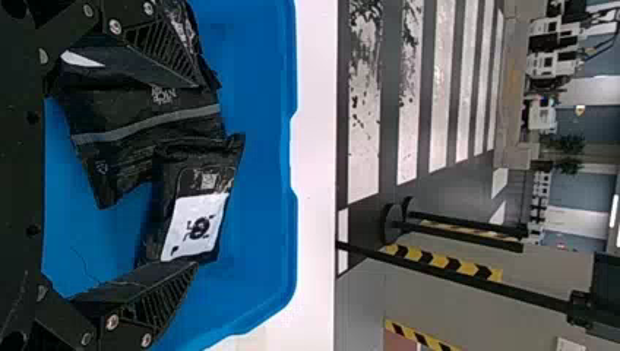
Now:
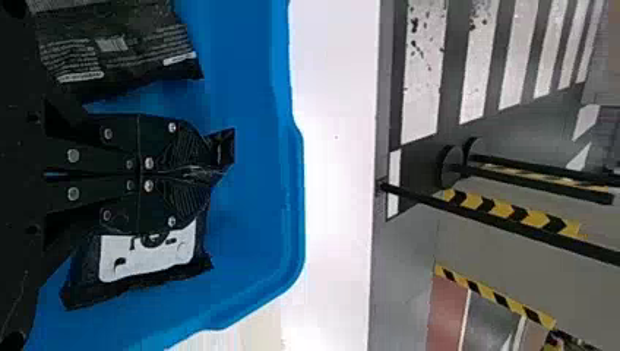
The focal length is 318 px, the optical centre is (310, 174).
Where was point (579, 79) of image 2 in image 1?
[489, 147]
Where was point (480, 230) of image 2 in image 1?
[422, 282]
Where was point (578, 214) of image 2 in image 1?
[500, 262]
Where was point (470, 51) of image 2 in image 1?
[401, 124]
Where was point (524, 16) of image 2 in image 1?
[440, 97]
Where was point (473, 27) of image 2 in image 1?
[401, 104]
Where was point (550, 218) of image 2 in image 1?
[479, 267]
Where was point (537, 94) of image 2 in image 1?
[458, 159]
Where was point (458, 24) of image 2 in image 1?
[390, 99]
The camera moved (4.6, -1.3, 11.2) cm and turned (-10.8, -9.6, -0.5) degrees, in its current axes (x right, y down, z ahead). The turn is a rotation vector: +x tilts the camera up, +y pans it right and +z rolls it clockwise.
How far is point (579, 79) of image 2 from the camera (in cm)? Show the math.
Same point in image 1: (489, 147)
Lens distortion: small
With the camera's turn undone = (489, 147) rotated by (10.8, 9.6, 0.5) degrees = (577, 79)
Parallax in x = 577 - 579 = -2 px, too small to triangulate
Depth ≈ 444.9 cm
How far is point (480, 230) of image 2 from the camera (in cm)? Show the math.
Same point in image 1: (422, 282)
Lens distortion: small
With the camera's turn undone = (422, 282) rotated by (10.8, 9.6, 0.5) degrees = (479, 225)
Parallax in y = 225 - 230 = -5 px, too small to triangulate
Depth ≈ 216.6 cm
